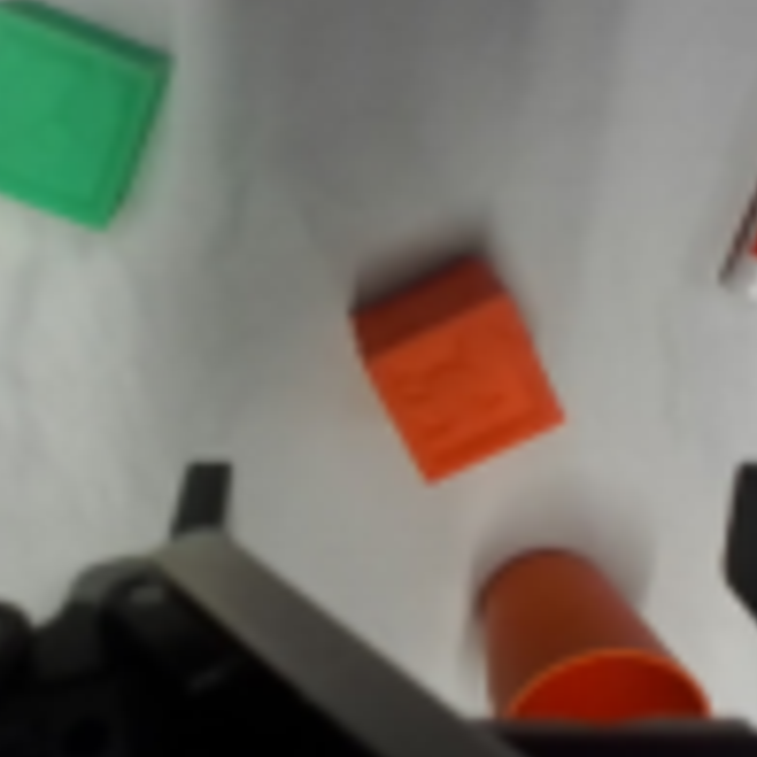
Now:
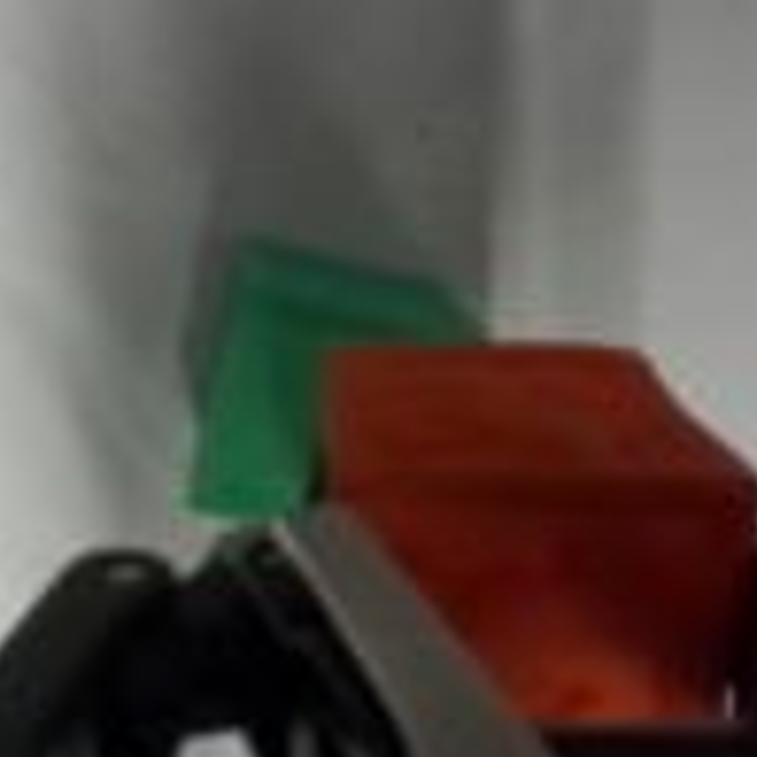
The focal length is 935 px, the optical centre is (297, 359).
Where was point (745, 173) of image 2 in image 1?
[402, 4]
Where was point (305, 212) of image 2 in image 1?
out of view
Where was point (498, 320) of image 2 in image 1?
[214, 91]
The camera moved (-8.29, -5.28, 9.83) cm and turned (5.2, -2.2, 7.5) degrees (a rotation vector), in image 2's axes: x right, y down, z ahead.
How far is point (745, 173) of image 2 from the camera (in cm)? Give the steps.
Same point in image 1: (402, 4)
Lens distortion: small
Corrected for the turn = (402, 4) rotated by (-5.2, 2.2, -7.5) degrees = (394, 84)
Disparity in x = 394 - 745 = -351 px
Pixels from centre = 394 - 297 = 97 px
Depth = (focal length · move right - pixels from centre · move ahead) / disparity = (935 · (-8.29) - 97 · 9.83) / (-351) = (-7751.15 - 953.51) / (-351) = -8704.66 / (-351) = 24.8 cm
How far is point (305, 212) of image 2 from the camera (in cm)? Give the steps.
Same point in image 1: out of view, so can't triangulate
Depth ≈ 24.5 cm
